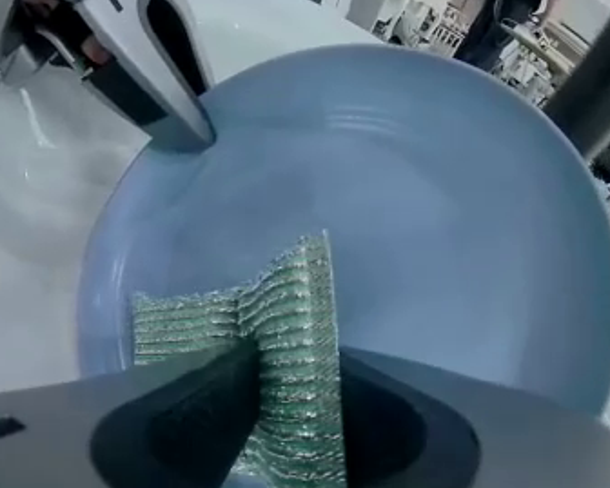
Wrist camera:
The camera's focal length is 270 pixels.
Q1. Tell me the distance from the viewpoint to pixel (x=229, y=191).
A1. 15.4 cm

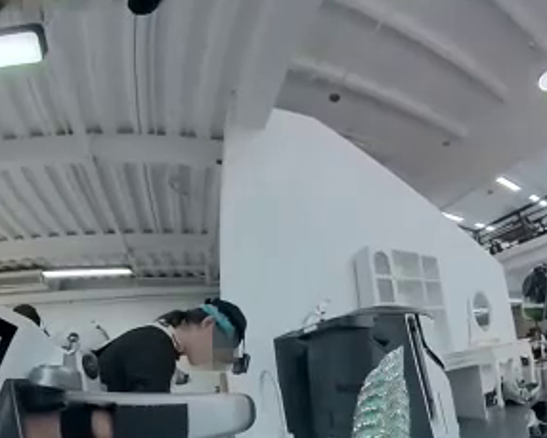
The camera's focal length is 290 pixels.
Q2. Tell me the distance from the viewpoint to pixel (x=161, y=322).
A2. 84.9 cm

